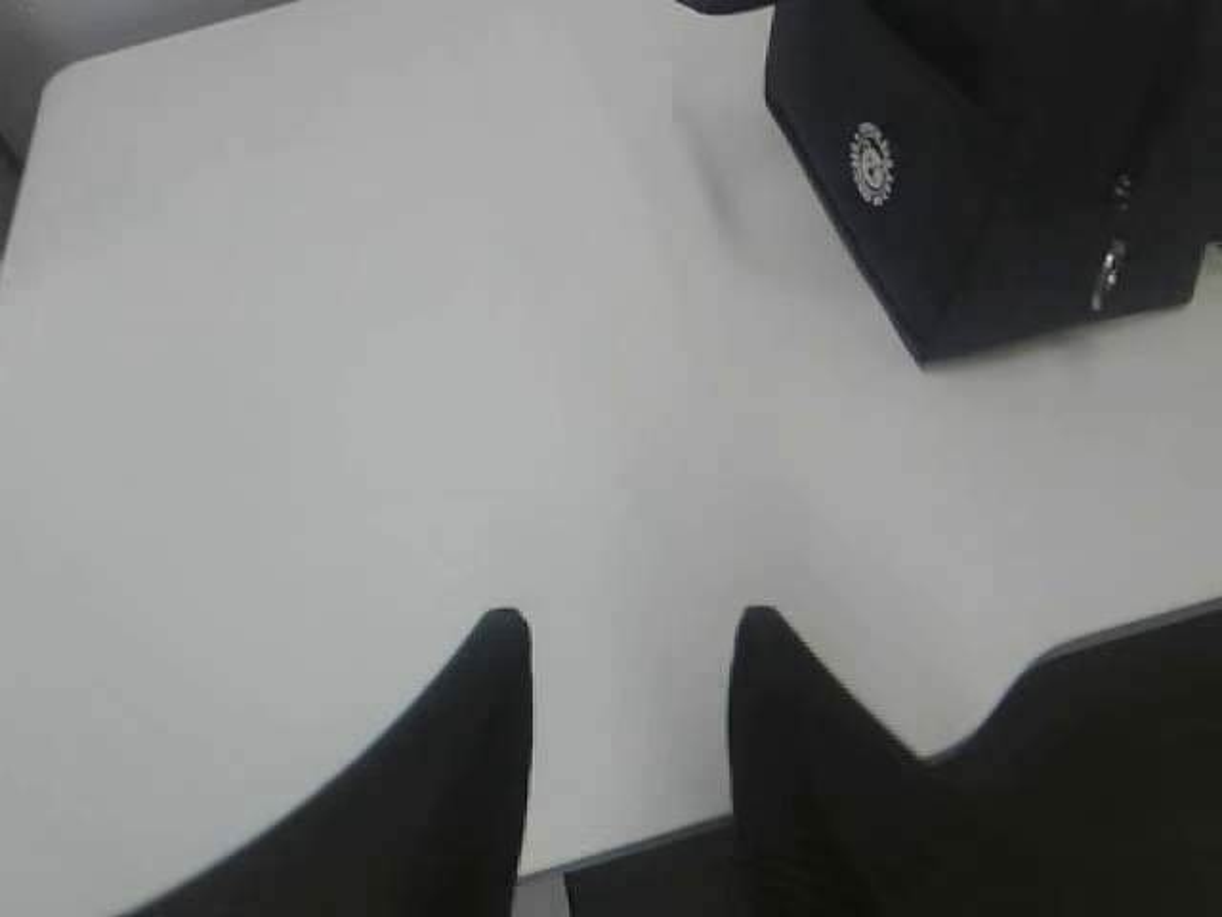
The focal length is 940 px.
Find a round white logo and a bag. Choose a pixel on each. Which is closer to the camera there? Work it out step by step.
Round white logo: at (871, 151), depth ≈ 41.2 cm
Bag: at (1012, 157), depth ≈ 33.6 cm
Compare the depths: 33.6 < 41.2
Closer: bag
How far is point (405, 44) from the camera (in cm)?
60.9
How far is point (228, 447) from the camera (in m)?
0.456
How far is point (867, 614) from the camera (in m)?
0.361
